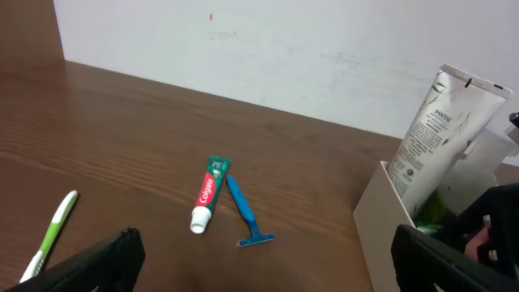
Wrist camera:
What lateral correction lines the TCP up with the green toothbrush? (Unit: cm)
20.8 left

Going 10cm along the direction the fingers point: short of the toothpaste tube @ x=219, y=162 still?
Yes.

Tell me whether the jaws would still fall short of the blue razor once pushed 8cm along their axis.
Yes.

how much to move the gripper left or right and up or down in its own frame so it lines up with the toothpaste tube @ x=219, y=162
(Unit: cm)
6.3 left; 11.9 down

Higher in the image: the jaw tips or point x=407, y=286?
The jaw tips.

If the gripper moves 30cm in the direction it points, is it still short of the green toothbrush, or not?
No.

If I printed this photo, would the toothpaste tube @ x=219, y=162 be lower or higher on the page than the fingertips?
Higher.

